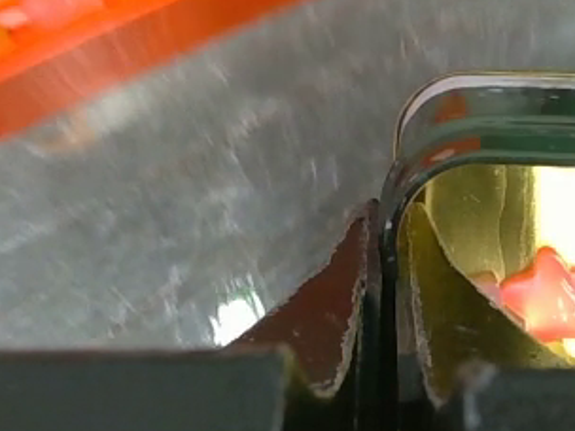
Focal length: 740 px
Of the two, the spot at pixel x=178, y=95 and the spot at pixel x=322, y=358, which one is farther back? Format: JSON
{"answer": "spot at pixel x=178, y=95"}
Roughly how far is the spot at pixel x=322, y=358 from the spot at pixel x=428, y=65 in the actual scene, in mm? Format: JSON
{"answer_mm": 172}
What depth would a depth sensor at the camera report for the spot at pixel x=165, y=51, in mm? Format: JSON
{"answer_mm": 227}
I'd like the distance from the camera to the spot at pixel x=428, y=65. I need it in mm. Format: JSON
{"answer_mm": 233}
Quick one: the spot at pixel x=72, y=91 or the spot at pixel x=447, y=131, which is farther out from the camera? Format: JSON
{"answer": "spot at pixel x=72, y=91"}
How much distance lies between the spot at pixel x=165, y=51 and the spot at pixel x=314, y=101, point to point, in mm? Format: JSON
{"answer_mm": 48}
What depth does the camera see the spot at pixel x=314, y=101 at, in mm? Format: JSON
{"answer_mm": 236}
